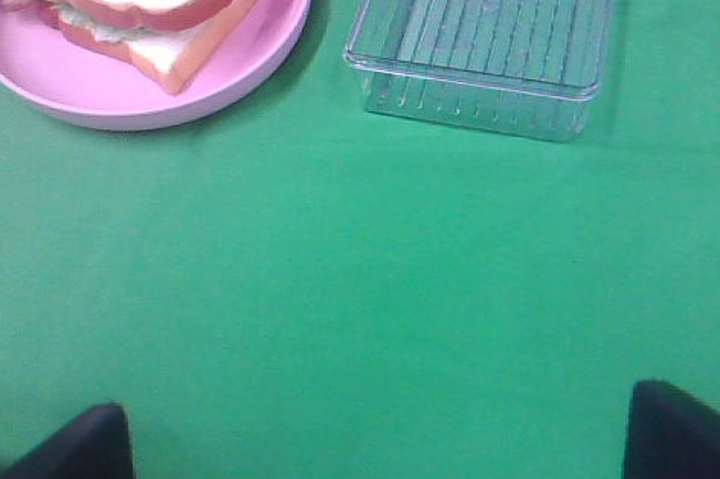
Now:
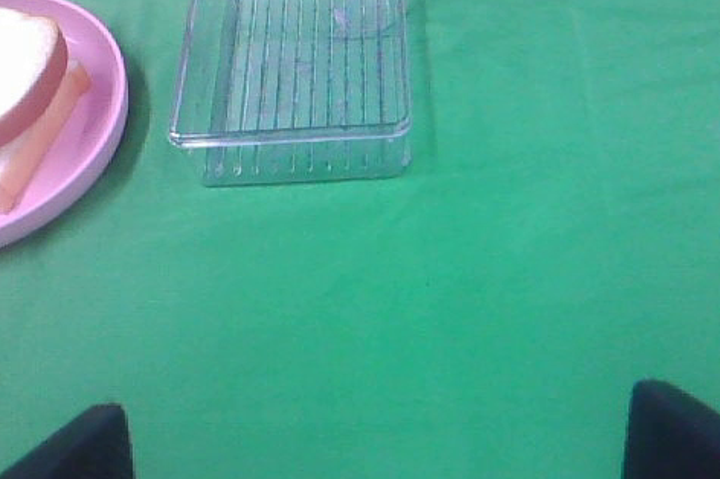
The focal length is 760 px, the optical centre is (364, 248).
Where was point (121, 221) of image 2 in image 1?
[278, 128]
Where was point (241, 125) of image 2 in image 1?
[414, 56]
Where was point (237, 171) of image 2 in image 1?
[400, 102]
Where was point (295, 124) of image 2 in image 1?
[469, 66]
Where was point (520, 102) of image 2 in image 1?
[719, 91]
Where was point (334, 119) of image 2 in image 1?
[511, 69]
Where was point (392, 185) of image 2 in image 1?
[558, 150]
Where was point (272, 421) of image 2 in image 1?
[384, 359]
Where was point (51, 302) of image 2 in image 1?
[198, 191]
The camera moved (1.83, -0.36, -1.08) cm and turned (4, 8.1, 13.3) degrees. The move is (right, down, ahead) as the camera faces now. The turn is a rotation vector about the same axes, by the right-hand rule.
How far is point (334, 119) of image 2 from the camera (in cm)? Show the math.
Same point in image 1: (511, 69)
Lens distortion: small
Without the rotation = (511, 69) rotated by (-4, -8.1, -13.3) degrees = (364, 110)
Shift in x = 364 − 334 = 30 px
Pixels from centre = 364 − 364 = 0 px
Depth = (focal length × move right − pixels from centre × move ahead) ÷ shift = (760 × 1.83 − 0 × (-1.08)) ÷ 30 = (1390.8 − 0) ÷ 30 = 1390.8 ÷ 30 = 46.4 cm
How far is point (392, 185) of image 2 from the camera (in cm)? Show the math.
Same point in image 1: (558, 150)
Lens distortion: small
Without the rotation = (558, 150) rotated by (-4, -8.1, -13.3) degrees = (426, 176)
Shift in x = 426 − 392 = 34 px
Pixels from centre = 426 − 364 = 62 px
Depth = (focal length × move right − pixels from centre × move ahead) ÷ shift = (760 × 1.83 − 62 × (-1.08)) ÷ 34 = (1390.8 − (-66.96)) ÷ 34 = 1457.76 ÷ 34 = 42.9 cm
